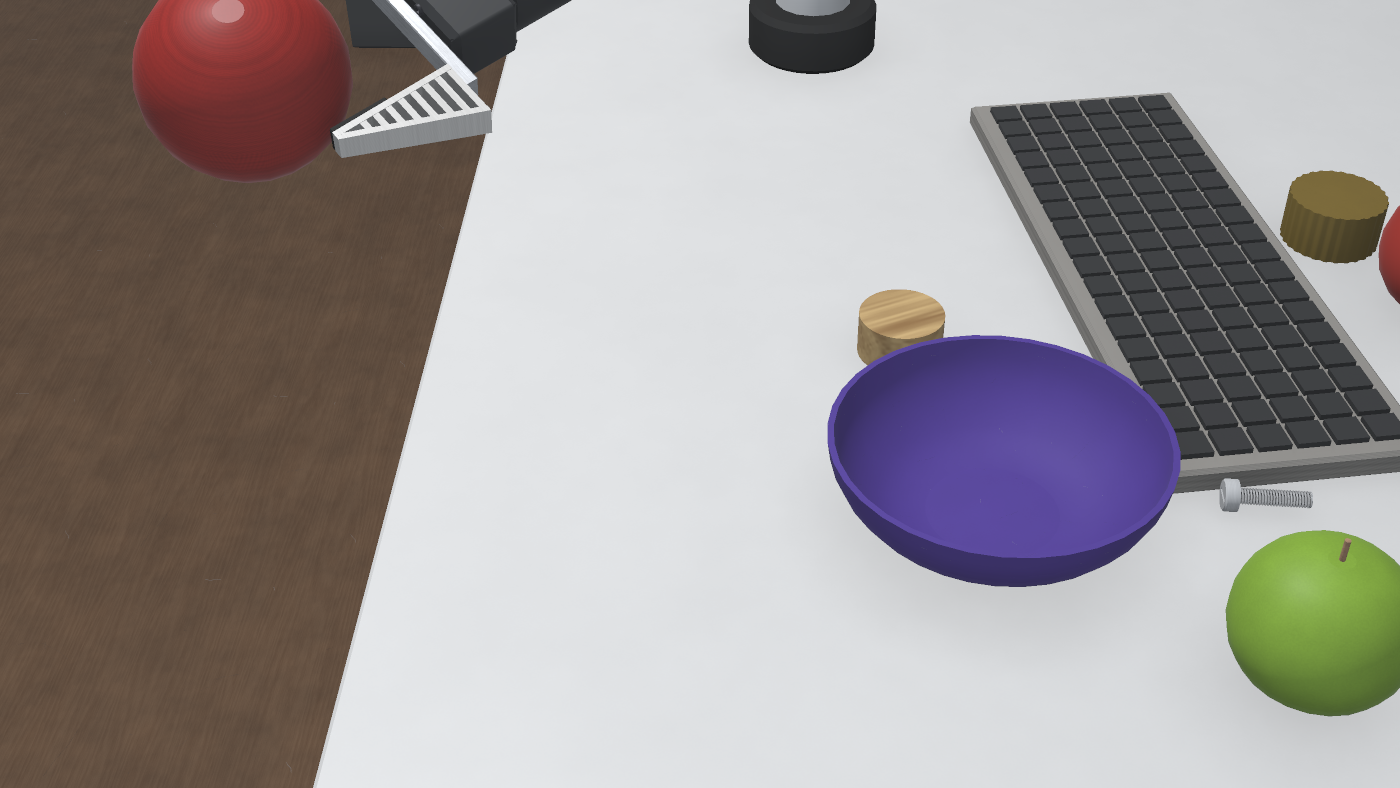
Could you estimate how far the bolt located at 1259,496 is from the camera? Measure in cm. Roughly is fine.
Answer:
about 78 centimetres
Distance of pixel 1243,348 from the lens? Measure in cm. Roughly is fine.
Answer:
about 86 centimetres
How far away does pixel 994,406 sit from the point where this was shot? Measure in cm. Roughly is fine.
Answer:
about 82 centimetres
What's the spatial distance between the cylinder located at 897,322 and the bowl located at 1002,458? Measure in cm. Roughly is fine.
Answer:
about 10 centimetres
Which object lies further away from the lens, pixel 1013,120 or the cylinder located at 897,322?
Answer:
pixel 1013,120
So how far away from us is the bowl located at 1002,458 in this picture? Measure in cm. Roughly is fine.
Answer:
about 81 centimetres
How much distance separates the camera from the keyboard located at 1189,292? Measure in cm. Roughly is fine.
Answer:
about 89 centimetres
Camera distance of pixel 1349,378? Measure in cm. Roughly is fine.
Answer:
about 83 centimetres
